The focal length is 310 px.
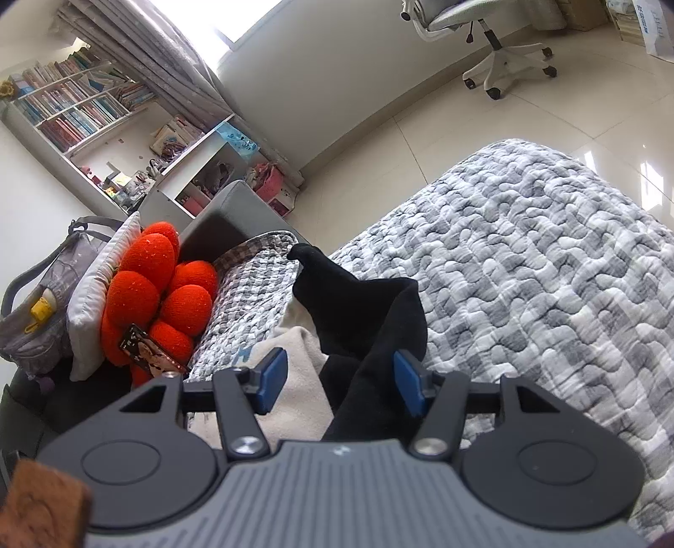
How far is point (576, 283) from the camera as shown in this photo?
17.5 cm

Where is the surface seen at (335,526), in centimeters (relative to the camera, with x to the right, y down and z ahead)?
(0.0, 3.8, 3.7)

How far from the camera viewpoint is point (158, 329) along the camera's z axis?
588 mm

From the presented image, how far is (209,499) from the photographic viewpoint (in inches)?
1.58

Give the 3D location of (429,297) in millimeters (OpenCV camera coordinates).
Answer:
(79, 16, 267)

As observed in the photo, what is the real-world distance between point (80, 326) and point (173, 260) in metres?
0.275

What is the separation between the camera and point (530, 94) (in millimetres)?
1021

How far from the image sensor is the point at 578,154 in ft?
2.288

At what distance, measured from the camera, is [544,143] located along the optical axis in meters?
0.823

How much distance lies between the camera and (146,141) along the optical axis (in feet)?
5.460

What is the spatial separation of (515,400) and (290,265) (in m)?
0.656

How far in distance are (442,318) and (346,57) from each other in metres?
2.002

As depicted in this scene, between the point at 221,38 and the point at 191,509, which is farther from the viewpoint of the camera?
the point at 221,38

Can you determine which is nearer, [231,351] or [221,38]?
[231,351]

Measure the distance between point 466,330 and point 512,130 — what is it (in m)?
1.132

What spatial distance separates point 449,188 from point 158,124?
2.193 m

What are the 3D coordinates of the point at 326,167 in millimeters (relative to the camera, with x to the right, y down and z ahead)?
(-85, -777, 2080)

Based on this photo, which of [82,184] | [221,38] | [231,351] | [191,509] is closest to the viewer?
[191,509]

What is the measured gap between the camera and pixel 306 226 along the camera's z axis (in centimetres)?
171.4

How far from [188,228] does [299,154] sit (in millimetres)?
1481

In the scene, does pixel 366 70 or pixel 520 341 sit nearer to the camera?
pixel 520 341

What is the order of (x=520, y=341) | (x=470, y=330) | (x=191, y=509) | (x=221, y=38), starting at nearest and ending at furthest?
(x=191, y=509) < (x=520, y=341) < (x=470, y=330) < (x=221, y=38)

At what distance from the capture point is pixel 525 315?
194mm
